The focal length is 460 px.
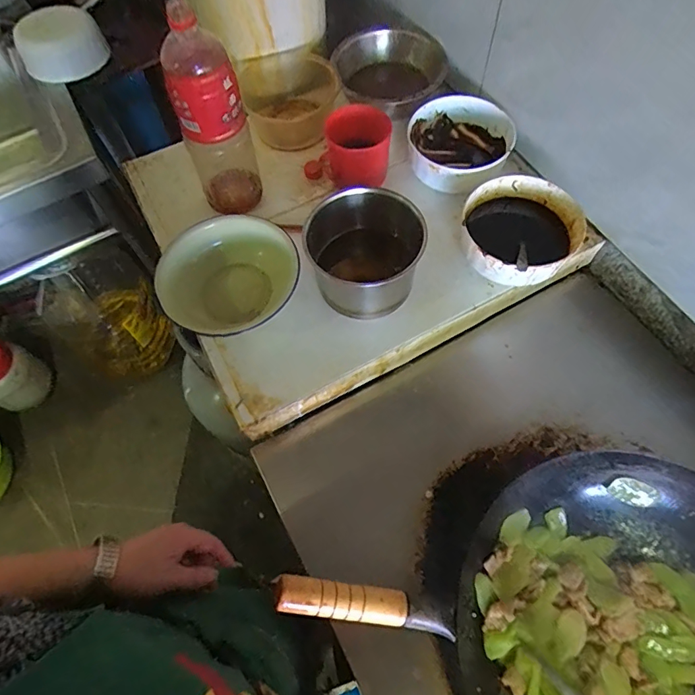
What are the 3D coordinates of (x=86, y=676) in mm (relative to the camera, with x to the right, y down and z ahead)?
(-144, 182, 256)

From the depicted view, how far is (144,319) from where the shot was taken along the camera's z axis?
141.9 centimetres

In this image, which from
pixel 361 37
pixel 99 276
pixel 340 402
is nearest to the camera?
pixel 340 402

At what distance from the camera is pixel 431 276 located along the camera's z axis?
2.331 ft

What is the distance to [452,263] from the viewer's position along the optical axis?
72.0 centimetres

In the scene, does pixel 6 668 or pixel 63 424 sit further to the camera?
pixel 63 424

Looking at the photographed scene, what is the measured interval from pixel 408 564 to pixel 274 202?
597mm

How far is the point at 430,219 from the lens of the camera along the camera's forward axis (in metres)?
0.75

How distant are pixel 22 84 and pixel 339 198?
93.8 centimetres

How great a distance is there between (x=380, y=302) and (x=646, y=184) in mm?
390

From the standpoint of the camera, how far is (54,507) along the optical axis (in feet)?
4.89

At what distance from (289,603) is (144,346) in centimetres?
125.0

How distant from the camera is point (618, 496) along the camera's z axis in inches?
22.08

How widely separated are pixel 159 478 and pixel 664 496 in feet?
4.73

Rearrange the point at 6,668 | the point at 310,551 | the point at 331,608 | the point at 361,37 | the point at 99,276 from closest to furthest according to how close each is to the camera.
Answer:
the point at 6,668
the point at 331,608
the point at 310,551
the point at 361,37
the point at 99,276

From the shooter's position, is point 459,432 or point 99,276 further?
point 99,276

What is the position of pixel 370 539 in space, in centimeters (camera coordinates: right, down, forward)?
(3.0, 25.7, 62.0)

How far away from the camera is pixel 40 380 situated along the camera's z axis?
1501 millimetres

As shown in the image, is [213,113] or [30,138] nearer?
[213,113]

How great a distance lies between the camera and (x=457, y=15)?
2.574 feet

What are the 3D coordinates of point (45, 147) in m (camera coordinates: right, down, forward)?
(-0.808, -0.535, 1.237)

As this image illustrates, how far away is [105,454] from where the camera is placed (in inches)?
63.95

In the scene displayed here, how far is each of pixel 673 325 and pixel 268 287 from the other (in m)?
0.62
